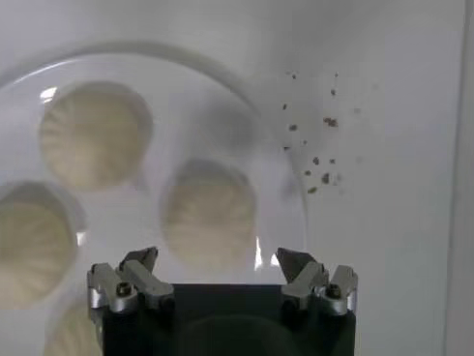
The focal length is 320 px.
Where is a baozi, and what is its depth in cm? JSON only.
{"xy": [209, 218], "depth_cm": 29.5}
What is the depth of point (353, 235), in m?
0.327
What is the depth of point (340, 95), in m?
0.319
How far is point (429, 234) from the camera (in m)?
0.341
